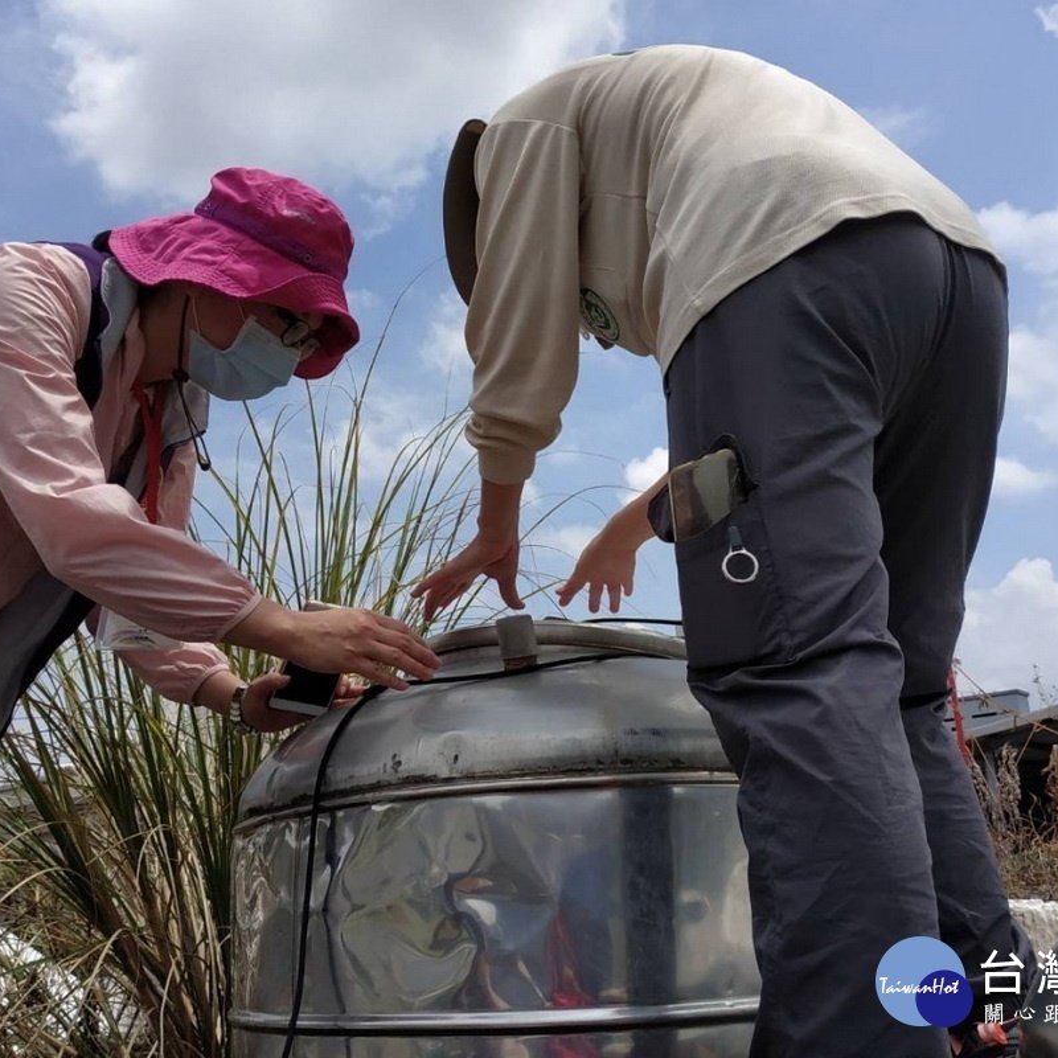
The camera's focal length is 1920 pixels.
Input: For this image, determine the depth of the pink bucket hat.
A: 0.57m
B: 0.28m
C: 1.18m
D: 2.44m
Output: D
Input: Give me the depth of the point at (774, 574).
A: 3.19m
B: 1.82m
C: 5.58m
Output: B
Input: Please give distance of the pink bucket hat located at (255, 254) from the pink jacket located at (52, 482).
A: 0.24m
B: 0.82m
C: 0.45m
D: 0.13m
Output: C
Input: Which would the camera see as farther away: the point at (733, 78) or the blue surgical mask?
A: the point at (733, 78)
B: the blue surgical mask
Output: B
